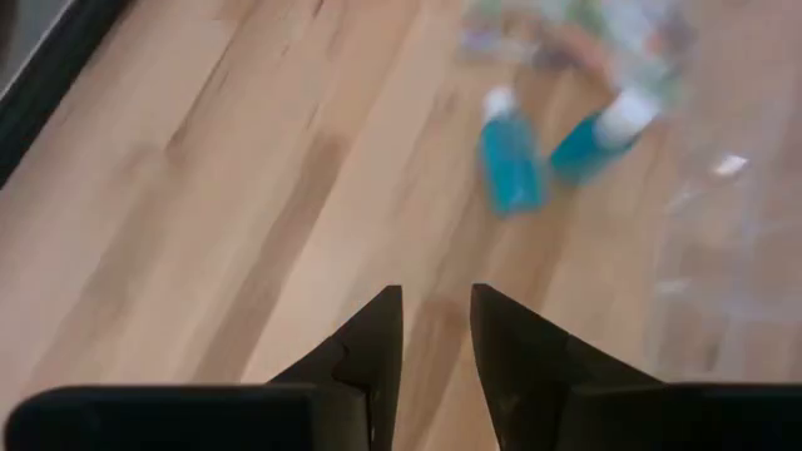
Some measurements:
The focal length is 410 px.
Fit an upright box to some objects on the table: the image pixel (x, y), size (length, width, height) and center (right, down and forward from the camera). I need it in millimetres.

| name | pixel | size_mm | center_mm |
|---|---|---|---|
| blue bottle | [603, 138] | [31, 28, 89] | [130, -52, 269] |
| blue bottle | [513, 168] | [93, 41, 20] | [79, -55, 304] |

